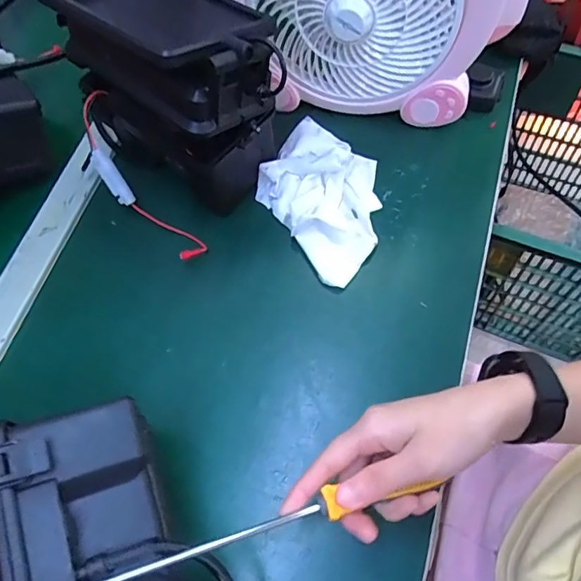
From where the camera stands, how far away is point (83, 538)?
293 mm

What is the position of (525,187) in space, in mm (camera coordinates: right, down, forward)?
(579, -250, 1191)

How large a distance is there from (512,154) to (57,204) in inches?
39.50

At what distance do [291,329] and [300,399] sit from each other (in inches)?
2.51

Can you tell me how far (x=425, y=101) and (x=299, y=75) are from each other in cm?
12.8

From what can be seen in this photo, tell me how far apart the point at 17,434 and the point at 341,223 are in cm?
31.7

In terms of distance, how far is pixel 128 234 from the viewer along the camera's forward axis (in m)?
0.501

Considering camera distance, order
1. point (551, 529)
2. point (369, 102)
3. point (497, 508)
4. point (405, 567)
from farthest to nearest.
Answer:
1. point (369, 102)
2. point (497, 508)
3. point (551, 529)
4. point (405, 567)

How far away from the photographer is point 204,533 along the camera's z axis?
366 mm

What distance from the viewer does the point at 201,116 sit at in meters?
0.393

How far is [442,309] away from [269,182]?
20.9 cm

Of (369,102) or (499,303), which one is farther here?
(499,303)

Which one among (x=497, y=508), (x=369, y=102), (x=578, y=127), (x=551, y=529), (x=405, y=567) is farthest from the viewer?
(x=578, y=127)

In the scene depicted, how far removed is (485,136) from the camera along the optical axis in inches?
20.14

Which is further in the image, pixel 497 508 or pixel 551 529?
pixel 497 508

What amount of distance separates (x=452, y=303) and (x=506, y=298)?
0.626 m

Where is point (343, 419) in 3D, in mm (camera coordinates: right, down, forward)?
(45, 109, 405)

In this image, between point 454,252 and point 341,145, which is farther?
point 341,145

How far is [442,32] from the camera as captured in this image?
0.427 metres

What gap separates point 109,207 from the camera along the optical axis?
513mm

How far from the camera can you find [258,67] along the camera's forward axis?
40.3 centimetres

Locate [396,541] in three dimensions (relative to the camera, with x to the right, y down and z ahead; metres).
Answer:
(0.078, 0.185, 0.349)

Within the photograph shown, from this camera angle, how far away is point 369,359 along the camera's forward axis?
42.3 centimetres
